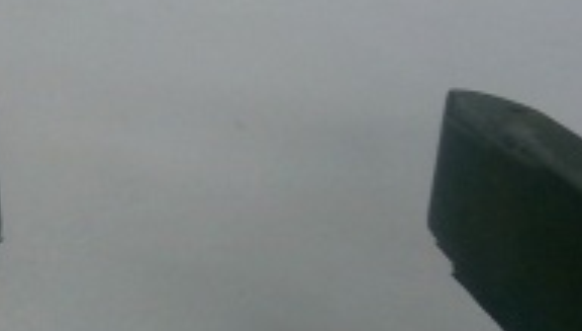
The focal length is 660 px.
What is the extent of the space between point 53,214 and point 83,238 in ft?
0.03

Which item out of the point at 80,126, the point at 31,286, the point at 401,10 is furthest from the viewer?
the point at 401,10

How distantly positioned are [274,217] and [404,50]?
0.07 metres

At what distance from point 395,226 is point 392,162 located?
1.8cm

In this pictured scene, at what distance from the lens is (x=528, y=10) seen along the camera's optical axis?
7.99 inches

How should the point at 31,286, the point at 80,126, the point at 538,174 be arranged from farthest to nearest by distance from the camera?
1. the point at 80,126
2. the point at 31,286
3. the point at 538,174

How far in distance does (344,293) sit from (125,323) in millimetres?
47

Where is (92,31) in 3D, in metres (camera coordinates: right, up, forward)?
(-0.058, 0.039, 0.186)

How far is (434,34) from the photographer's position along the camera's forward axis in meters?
0.20

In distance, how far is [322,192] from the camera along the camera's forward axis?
162 millimetres

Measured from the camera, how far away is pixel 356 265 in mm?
152

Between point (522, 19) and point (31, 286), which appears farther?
point (522, 19)

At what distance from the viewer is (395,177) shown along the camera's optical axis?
16.6 centimetres

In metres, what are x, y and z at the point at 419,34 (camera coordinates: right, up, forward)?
(0.035, 0.037, 0.194)

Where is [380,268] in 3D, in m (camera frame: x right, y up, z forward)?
(0.019, -0.023, 0.152)

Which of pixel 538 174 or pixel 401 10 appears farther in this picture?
pixel 401 10

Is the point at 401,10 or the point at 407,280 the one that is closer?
the point at 407,280

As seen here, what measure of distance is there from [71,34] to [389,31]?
0.09 meters

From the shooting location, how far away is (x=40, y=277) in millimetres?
142

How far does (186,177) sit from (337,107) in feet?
0.15

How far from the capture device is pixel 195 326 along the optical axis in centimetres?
14.0

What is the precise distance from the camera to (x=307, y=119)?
0.17 meters

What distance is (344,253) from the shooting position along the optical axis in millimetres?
153
